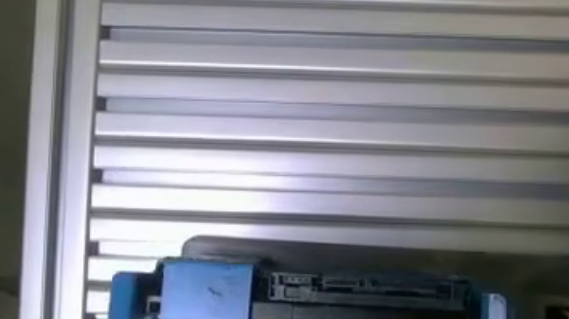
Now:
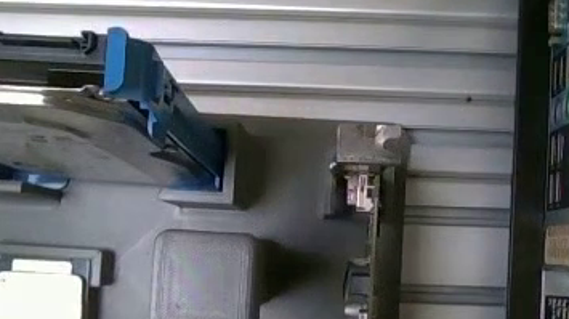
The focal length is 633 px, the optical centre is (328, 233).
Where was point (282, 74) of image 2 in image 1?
[467, 208]
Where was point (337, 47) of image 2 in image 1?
[518, 182]
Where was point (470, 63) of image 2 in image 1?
out of view
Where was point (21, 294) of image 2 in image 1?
out of view
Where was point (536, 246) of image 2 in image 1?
out of view
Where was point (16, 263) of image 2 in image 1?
out of view
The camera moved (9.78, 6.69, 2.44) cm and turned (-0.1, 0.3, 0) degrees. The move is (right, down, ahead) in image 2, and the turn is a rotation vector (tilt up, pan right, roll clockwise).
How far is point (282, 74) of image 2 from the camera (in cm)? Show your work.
Match in image 1: (467, 208)
Lens distortion: small
Corrected for the turn = (467, 208) rotated by (0.1, -0.3, 0) degrees = (464, 207)
Parallax in x = 464 − 282 = 182 px
Pixels from centre = 464 − 328 = 136 px
Depth = (focal length × move right − pixels from centre × move ahead) ÷ parallax = (633 × 9.78 − 136 × 2.44) ÷ 182 = (6190.74 − 331.84) ÷ 182 = 5858.9 ÷ 182 = 32.2 cm
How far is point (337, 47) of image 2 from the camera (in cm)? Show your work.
Match in image 1: (518, 182)
Lens distortion: small
Corrected for the turn = (518, 182) rotated by (0.1, -0.3, 0) degrees = (514, 181)
Parallax in x = 514 − 337 = 177 px
Pixels from centre = 514 − 328 = 186 px
Depth = (focal length × move right − pixels from centre × move ahead) ÷ parallax = (633 × 9.78 − 186 × 2.44) ÷ 177 = (6190.74 − 453.84) ÷ 177 = 5736.9 ÷ 177 = 32.4 cm
